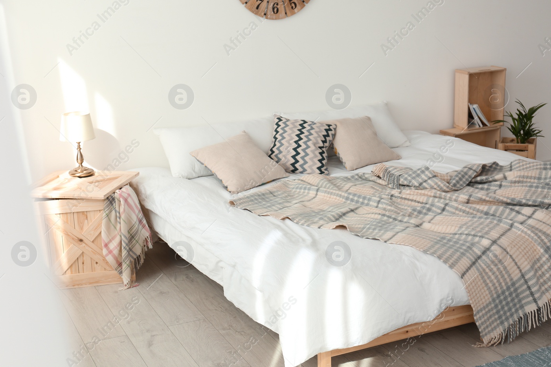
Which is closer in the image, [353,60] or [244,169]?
[244,169]

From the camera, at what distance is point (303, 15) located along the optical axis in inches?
142

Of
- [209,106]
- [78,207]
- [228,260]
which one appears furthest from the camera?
[209,106]

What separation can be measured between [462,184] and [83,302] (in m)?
2.06

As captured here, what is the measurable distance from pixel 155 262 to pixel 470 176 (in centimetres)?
188

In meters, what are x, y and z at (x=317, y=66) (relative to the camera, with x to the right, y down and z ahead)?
(0.31, -0.85, 3.73)

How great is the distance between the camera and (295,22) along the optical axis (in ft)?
11.8

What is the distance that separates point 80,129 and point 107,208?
0.50 meters

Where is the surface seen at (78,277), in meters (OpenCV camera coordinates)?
(-1.08, 0.51, 2.76)

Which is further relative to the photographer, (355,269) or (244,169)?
(244,169)

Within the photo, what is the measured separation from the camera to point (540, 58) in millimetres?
4647

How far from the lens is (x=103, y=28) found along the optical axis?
3053mm

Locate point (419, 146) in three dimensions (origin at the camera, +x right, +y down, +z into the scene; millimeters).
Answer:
(1048, -270, 3752)

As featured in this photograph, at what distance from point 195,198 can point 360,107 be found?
1648 mm

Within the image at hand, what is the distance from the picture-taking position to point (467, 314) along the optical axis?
212 centimetres

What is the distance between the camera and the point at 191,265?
10.0 feet

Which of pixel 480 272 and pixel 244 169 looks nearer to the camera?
pixel 480 272

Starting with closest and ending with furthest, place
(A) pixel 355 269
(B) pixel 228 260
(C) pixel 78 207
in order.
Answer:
(A) pixel 355 269 → (B) pixel 228 260 → (C) pixel 78 207

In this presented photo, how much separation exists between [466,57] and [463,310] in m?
2.82

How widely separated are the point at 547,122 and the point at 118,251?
13.3 feet

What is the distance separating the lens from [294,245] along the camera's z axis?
206 centimetres

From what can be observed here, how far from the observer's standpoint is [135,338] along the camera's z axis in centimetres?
226

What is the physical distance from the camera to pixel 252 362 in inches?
81.1
